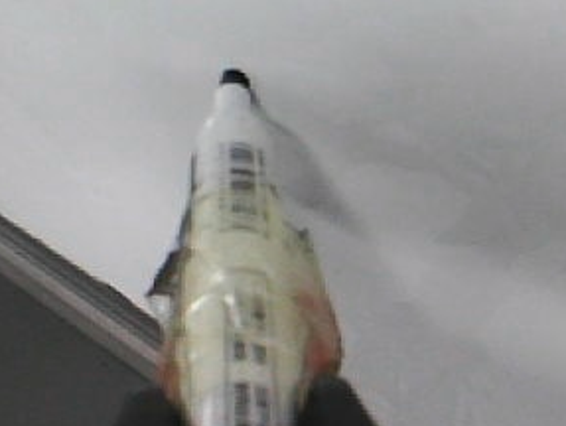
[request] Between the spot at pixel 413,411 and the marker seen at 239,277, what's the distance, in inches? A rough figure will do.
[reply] 4in
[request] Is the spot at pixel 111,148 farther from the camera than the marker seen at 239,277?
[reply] Yes
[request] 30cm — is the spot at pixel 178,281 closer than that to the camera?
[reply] Yes
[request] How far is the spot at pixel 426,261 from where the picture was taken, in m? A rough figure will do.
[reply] 0.18m
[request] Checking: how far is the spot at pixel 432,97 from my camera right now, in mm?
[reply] 155mm
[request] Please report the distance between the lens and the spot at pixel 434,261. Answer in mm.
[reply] 175mm
